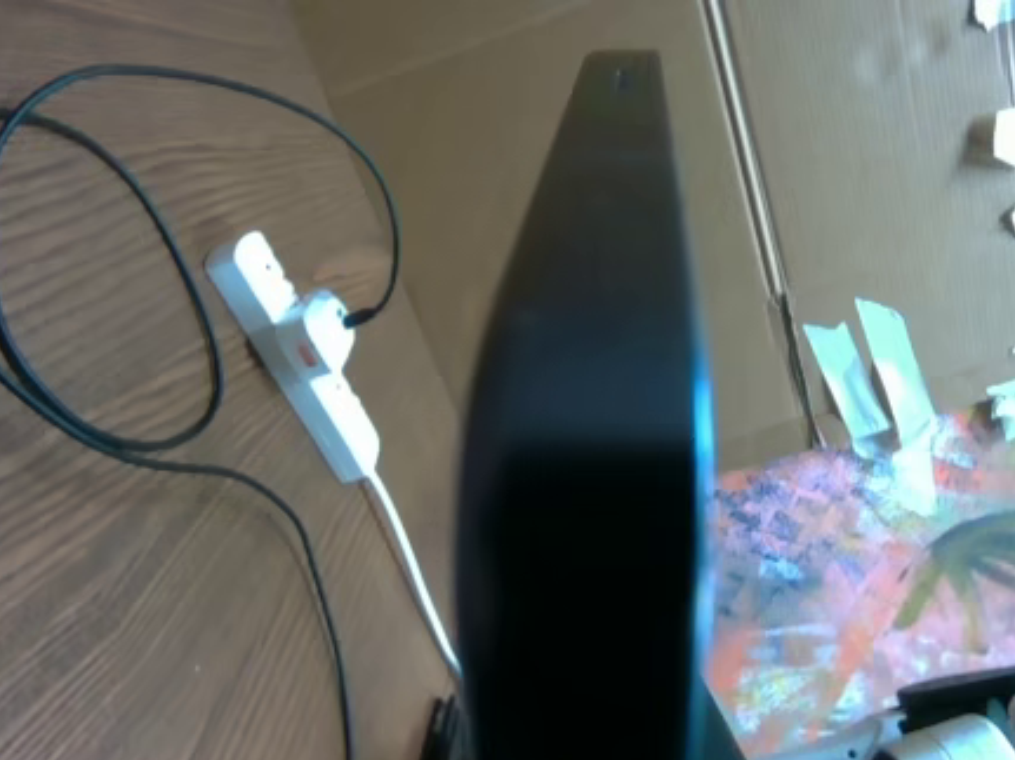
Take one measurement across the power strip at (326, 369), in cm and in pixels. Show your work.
Physical span ≈ 20.2 cm
Endpoints: (243, 238), (378, 450)
Span in the image = √((378 - 243)² + (450 - 238)²) = 251 px
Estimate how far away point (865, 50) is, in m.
0.848
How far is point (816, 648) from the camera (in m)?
1.165
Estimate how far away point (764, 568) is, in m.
1.115
